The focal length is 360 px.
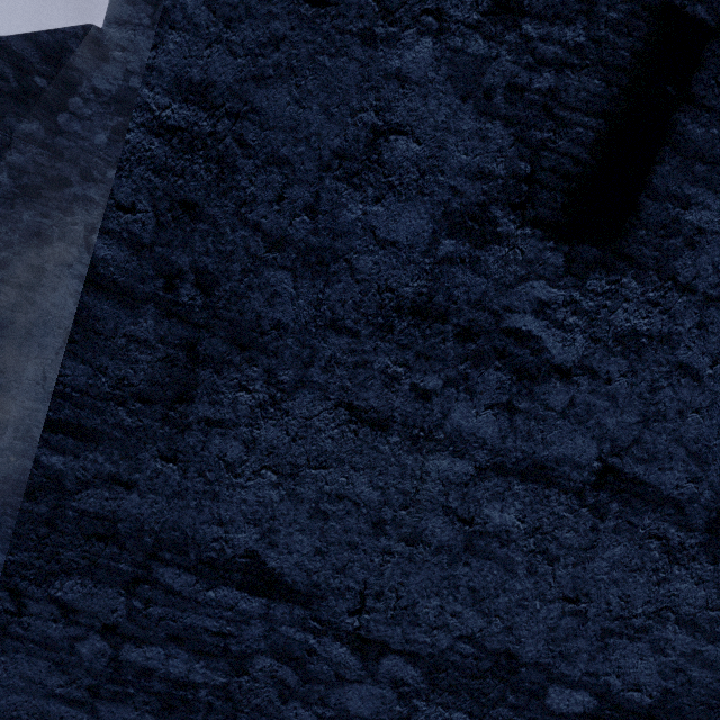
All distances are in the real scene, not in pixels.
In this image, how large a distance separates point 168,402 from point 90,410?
317mm

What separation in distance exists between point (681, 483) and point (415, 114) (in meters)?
1.78

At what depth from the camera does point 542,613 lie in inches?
60.6

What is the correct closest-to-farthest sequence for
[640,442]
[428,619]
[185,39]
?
[185,39] → [640,442] → [428,619]

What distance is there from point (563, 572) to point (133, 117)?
2456 millimetres

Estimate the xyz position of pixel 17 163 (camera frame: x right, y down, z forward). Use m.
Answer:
(-3.38, -1.94, 3.55)

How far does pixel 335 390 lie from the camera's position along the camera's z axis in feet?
4.69

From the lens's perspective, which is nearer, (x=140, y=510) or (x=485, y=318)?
(x=485, y=318)

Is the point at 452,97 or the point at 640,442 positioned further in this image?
the point at 640,442

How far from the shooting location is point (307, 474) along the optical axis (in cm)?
147

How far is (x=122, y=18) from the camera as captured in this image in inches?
140

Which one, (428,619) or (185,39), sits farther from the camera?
(428,619)

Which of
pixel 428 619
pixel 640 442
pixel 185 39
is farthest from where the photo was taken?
pixel 428 619

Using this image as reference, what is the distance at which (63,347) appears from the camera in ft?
13.0

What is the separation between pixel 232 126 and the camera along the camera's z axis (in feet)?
4.32

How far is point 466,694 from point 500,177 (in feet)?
7.11

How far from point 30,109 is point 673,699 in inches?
248

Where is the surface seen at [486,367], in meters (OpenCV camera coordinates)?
(0.50, 0.03, 1.41)

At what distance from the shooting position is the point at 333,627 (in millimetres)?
1554

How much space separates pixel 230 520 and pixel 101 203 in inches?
154

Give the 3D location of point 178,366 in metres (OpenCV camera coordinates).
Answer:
(-0.72, 0.02, 1.42)

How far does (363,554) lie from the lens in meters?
1.51

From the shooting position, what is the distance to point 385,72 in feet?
4.23
